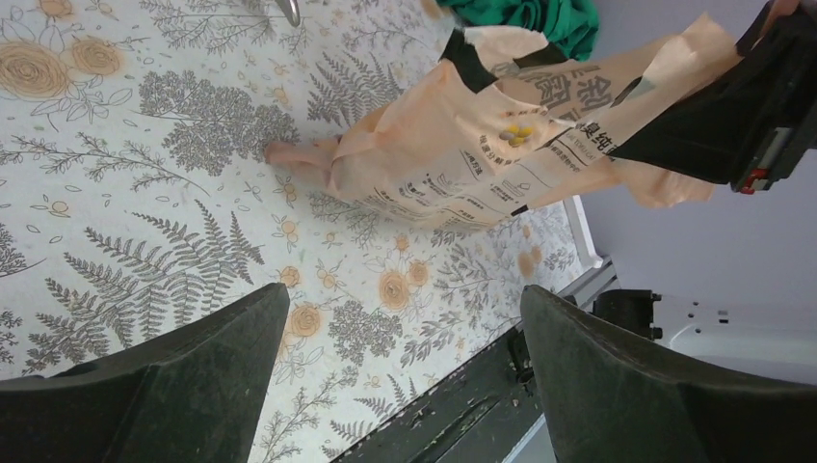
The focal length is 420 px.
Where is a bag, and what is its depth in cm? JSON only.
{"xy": [491, 144], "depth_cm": 25.0}
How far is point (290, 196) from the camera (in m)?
0.374
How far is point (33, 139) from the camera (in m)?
0.259
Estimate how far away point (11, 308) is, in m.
0.234
